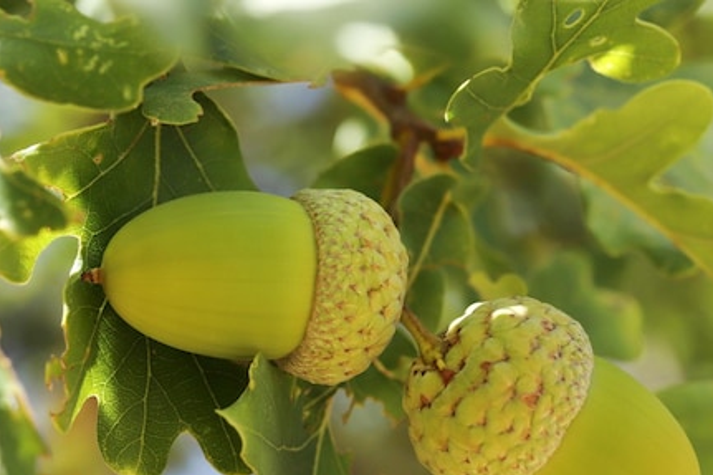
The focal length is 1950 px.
Q: How long is the acorn at (262, 278) at its longest point?
A: 0.03 metres
